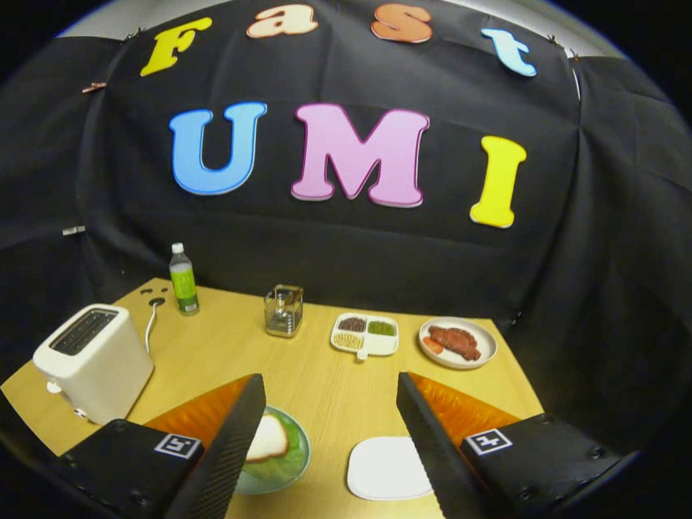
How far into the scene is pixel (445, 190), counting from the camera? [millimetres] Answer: 728 millimetres
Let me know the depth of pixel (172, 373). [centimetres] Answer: 44.1 centimetres
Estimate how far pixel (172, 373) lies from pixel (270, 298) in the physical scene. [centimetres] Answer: 31.2 centimetres
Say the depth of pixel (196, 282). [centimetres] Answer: 88.1 centimetres
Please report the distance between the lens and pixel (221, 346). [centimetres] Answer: 56.0 centimetres
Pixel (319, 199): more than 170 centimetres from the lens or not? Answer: no
